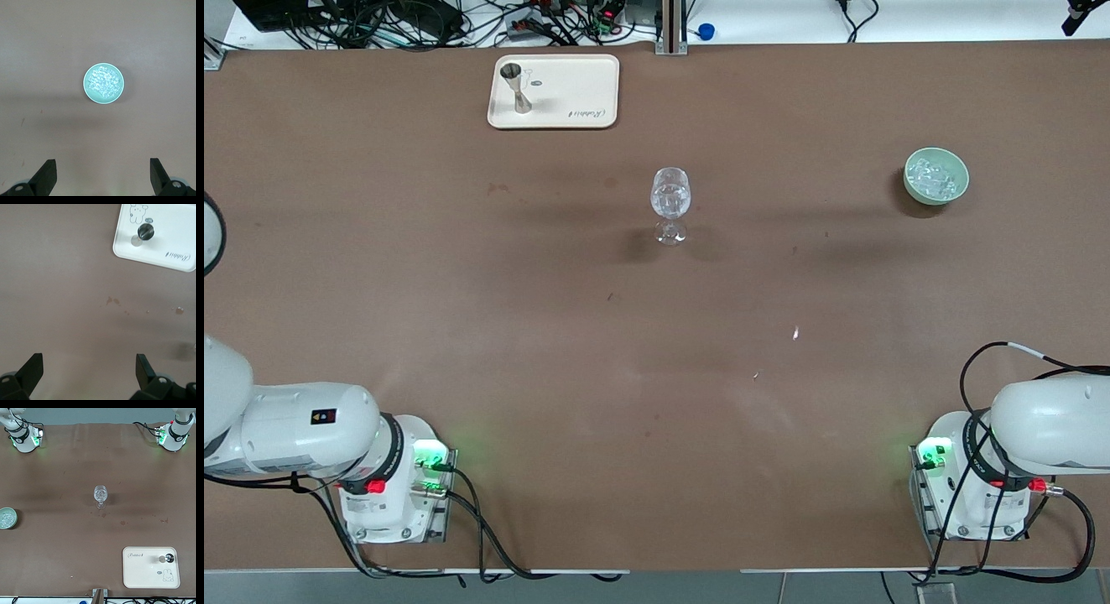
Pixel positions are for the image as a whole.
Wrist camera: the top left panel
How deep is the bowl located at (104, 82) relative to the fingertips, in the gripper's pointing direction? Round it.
roughly 42 cm
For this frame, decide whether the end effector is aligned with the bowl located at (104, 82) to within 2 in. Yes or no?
no
